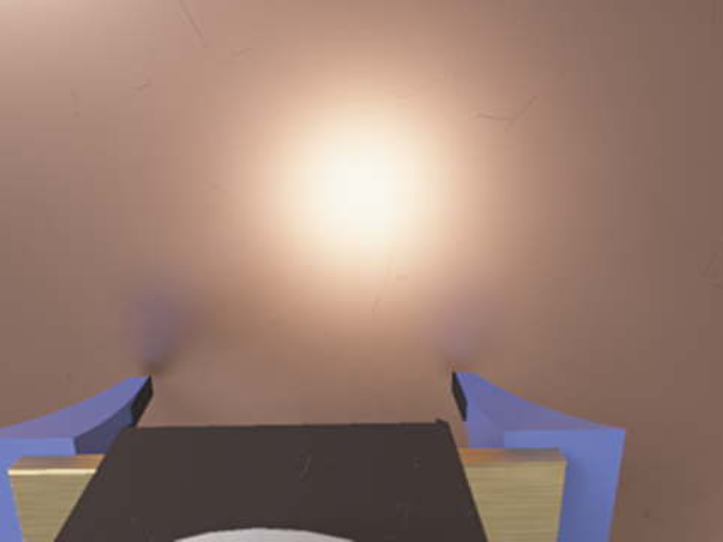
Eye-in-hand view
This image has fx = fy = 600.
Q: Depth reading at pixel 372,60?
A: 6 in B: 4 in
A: A: 6 in
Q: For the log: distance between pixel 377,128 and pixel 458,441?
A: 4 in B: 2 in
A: A: 4 in
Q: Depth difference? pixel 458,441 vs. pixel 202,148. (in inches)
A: 1 in
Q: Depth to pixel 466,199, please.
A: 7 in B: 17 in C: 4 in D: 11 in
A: A: 7 in
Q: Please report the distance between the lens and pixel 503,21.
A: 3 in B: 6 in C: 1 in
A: B: 6 in
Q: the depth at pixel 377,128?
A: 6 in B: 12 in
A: A: 6 in
